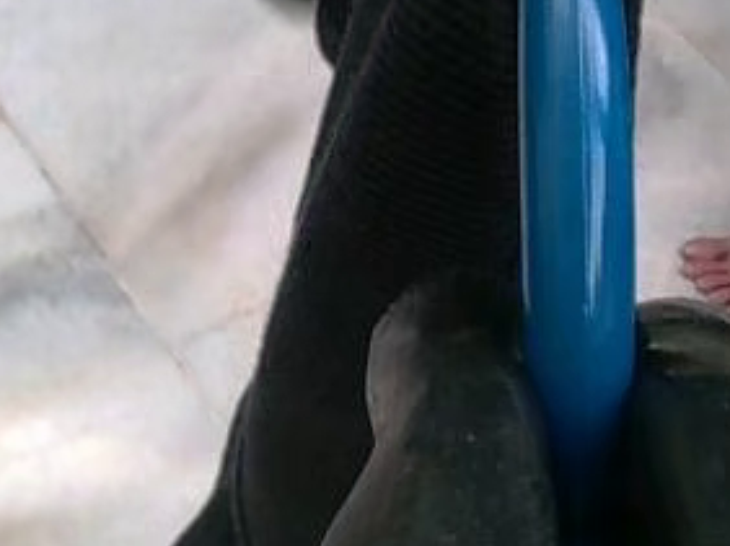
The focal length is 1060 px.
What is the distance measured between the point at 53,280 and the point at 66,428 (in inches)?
5.50

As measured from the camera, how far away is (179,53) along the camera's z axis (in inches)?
42.37

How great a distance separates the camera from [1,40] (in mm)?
1077

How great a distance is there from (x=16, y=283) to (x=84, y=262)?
58 millimetres

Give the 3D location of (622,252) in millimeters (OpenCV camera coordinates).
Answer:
(20, -2, 78)

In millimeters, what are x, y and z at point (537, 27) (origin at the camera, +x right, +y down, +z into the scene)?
(13, -19, 79)

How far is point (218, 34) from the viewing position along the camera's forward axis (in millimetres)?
1089

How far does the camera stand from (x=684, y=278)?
0.967 meters

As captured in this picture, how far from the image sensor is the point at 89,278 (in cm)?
95.0

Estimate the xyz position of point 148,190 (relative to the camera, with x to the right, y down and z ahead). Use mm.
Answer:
(-195, -76, 997)

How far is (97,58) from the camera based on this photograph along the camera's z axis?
106.8 cm

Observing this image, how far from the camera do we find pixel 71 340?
92.1 centimetres

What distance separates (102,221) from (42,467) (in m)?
0.232

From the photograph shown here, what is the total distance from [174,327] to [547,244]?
872 mm

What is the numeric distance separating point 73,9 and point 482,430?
3.629 ft

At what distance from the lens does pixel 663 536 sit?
63 mm

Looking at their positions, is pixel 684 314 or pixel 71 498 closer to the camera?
pixel 684 314

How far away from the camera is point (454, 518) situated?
61 mm

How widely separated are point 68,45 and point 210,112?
0.162m
